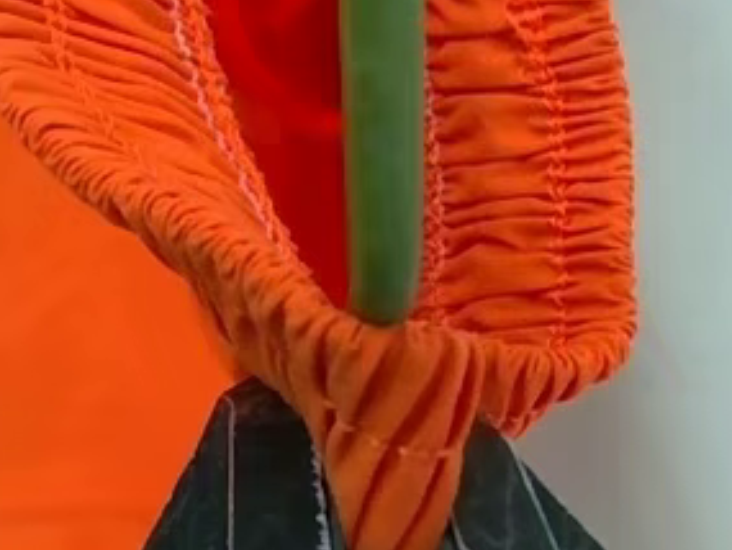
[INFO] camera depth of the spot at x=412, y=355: 2.7 in
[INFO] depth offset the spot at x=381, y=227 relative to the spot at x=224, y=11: -1.9 in
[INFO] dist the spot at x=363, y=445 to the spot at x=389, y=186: 0.7 in
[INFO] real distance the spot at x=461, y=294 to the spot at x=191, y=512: 1.8 in
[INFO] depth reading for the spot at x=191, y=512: 2.6 in
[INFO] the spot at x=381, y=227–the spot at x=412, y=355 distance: 0.4 in
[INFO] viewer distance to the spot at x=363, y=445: 2.7 in
